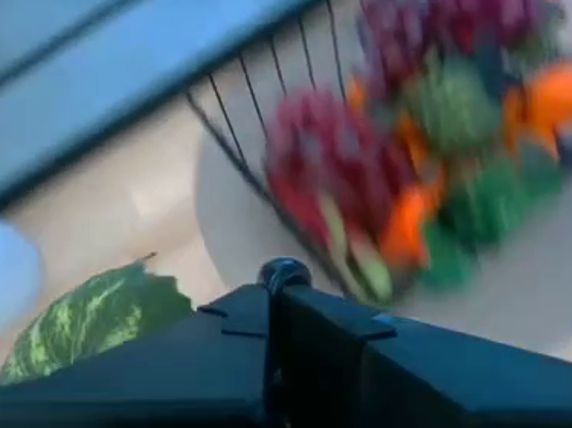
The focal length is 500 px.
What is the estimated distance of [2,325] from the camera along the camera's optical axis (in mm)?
416

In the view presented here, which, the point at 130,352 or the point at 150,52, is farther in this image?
the point at 150,52

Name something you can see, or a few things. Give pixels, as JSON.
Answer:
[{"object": "mottled green leaf", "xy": [92, 325]}]

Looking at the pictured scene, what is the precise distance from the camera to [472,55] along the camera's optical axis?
337mm

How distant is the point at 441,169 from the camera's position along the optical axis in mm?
347

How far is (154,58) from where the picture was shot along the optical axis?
1.594m

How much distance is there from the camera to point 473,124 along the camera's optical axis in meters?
0.317

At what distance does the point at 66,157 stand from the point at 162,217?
0.403 feet

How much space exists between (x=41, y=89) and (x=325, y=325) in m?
1.798

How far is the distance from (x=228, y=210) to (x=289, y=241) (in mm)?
64

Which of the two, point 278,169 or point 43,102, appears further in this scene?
point 43,102

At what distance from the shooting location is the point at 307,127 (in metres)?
0.362

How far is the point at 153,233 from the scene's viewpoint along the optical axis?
44.8 centimetres

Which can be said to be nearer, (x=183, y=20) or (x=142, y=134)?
(x=142, y=134)

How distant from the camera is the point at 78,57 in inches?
64.85

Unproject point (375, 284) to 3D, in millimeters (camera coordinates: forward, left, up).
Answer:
(388, -67, -54)

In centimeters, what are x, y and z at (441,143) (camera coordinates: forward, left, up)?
(33.0, -9.8, 4.4)

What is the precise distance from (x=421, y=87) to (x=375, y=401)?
29.1 centimetres
